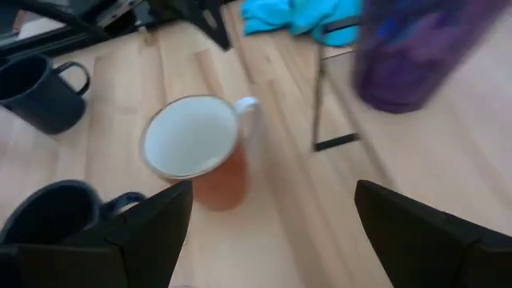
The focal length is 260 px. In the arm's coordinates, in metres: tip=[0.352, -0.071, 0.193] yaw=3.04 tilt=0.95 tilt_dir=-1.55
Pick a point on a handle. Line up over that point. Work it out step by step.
Handle: pixel (110, 208)
Going straight down, the gripper lands at: (294, 266)
Error right in the picture ~ -0.183 m
Error up in the picture ~ 0.047 m
Picture right, in the arm's axes = (cos(yaw), sin(yaw)) = (cos(3.04), sin(3.04)) = (-0.995, 0.101)
Picture up, in the arm's axes = (-sin(yaw), cos(yaw)) = (-0.101, -0.995)
Move = error right * picture right + error up * picture up = -0.183 * (-0.995, 0.101) + 0.047 * (-0.101, -0.995) = (0.177, -0.065) m
New position = tip + move = (0.352, -0.071) + (0.177, -0.065) = (0.529, -0.136) m
Distance to move = sqrt(0.177**2 + (-0.065)**2) = 0.189 m
Lined up already (within 0.02 m)? 0.189 >= 0.02, so no
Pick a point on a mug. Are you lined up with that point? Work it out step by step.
Mug: pixel (40, 97)
Going straight down, the gripper lands at: (294, 266)
Error right in the picture ~ -0.350 m
Error up in the picture ~ 0.220 m
Picture right, in the arm's axes = (cos(yaw), sin(yaw)) = (cos(3.04), sin(3.04)) = (-0.995, 0.101)
Picture up, in the arm's axes = (-sin(yaw), cos(yaw)) = (-0.101, -0.995)
Move = error right * picture right + error up * picture up = -0.350 * (-0.995, 0.101) + 0.220 * (-0.101, -0.995) = (0.326, -0.254) m
New position = tip + move = (0.352, -0.071) + (0.326, -0.254) = (0.678, -0.325) m
Distance to move = sqrt(0.326**2 + (-0.254)**2) = 0.413 m
Lined up (within 0.02 m)? 0.413 >= 0.02, so no
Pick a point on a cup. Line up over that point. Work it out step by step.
Cup: pixel (65, 208)
Going straight down, the gripper lands at: (294, 266)
Error right in the picture ~ -0.253 m
Error up in the picture ~ 0.055 m
Picture right, in the arm's axes = (cos(yaw), sin(yaw)) = (cos(3.04), sin(3.04)) = (-0.995, 0.101)
Picture up, in the arm's axes = (-sin(yaw), cos(yaw)) = (-0.101, -0.995)
Move = error right * picture right + error up * picture up = -0.253 * (-0.995, 0.101) + 0.055 * (-0.101, -0.995) = (0.246, -0.080) m
New position = tip + move = (0.352, -0.071) + (0.246, -0.080) = (0.598, -0.151) m
Distance to move = sqrt(0.246**2 + (-0.080)**2) = 0.259 m
Lined up already (within 0.02 m)? 0.259 >= 0.02, so no
